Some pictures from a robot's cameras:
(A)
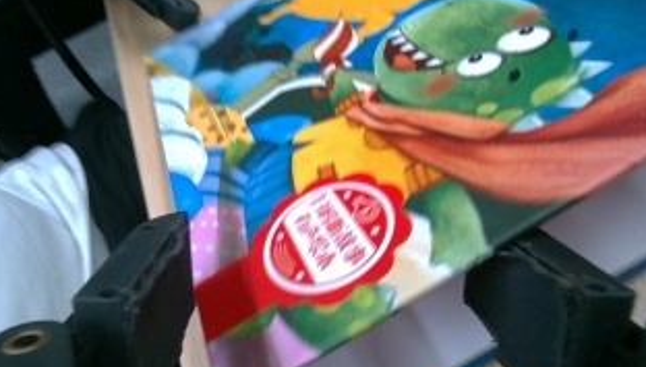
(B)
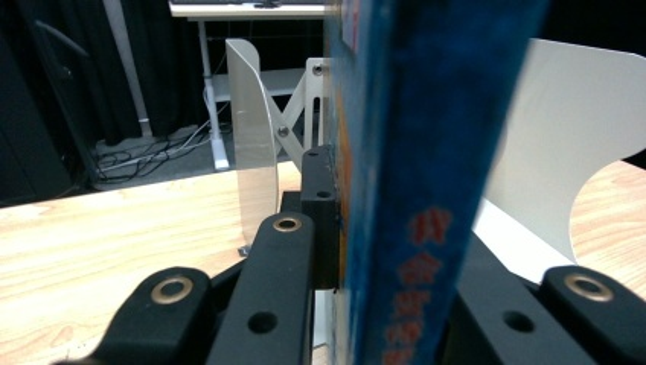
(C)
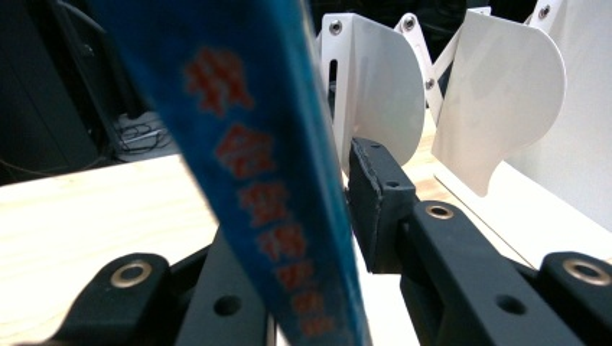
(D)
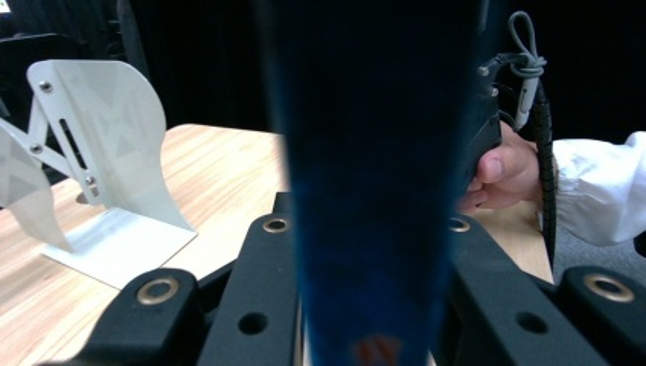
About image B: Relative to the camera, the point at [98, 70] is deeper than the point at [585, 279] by 153.8 cm.
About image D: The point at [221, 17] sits 124.3 cm from the camera.
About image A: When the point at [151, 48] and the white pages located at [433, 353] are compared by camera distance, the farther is the point at [151, 48].
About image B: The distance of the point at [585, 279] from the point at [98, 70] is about 200.1 cm.
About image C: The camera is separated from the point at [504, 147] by 23.7 cm.
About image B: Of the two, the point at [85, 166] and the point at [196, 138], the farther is the point at [196, 138].
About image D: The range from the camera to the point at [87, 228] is 36.7 cm.
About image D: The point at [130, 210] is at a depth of 38.3 cm.
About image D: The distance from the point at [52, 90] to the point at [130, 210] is 14.2 cm.
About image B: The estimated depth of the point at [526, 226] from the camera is 33.2 cm.
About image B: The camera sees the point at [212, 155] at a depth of 172.5 cm.
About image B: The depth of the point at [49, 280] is 25.9 cm.
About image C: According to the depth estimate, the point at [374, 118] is 23.3 cm from the camera.
